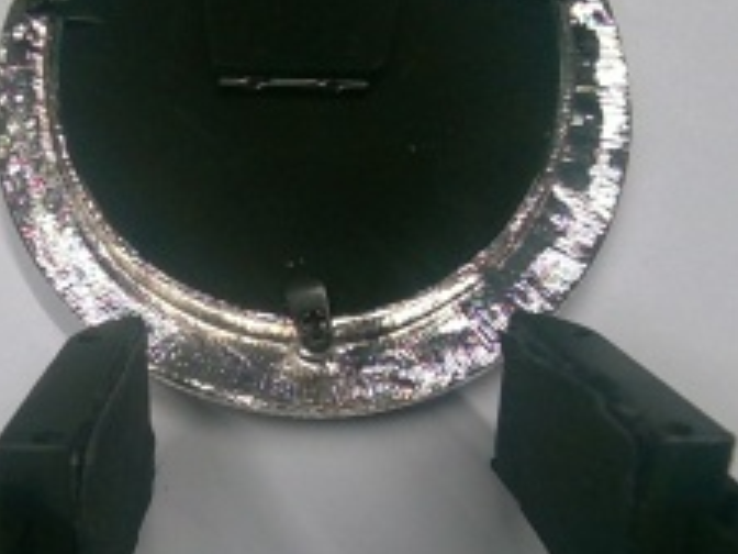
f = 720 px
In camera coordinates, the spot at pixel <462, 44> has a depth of 16.6 cm.
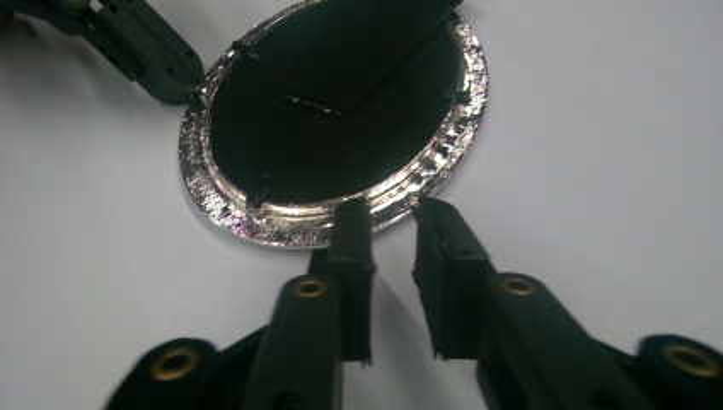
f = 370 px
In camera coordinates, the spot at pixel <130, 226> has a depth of 13.5 cm.
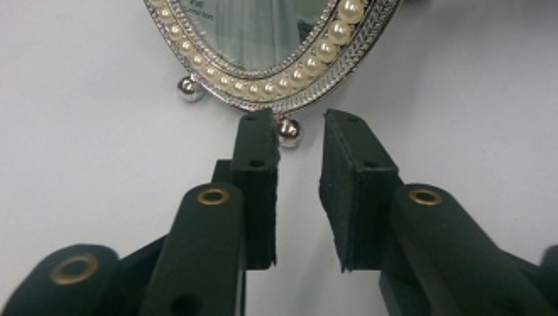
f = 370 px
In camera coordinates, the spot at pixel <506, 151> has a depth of 13.7 cm.
